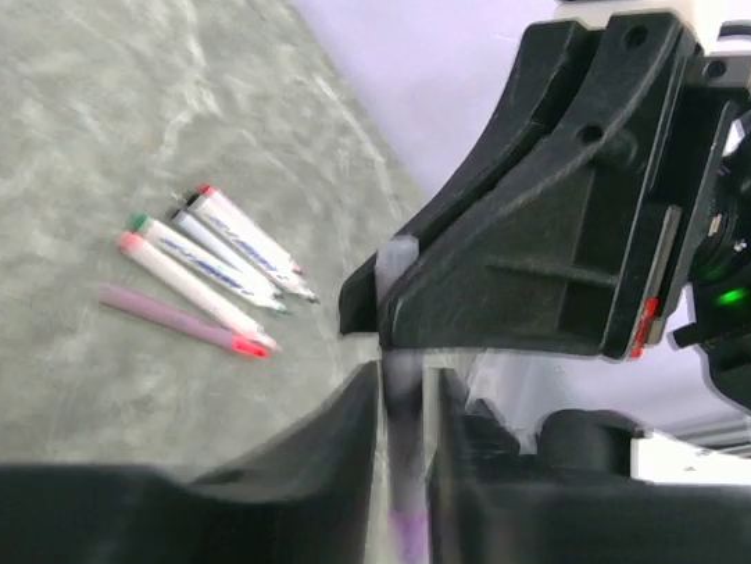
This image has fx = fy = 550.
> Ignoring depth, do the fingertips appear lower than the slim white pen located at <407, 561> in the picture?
no
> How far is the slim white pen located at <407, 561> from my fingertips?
5.6 cm
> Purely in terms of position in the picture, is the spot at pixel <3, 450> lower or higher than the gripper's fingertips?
lower
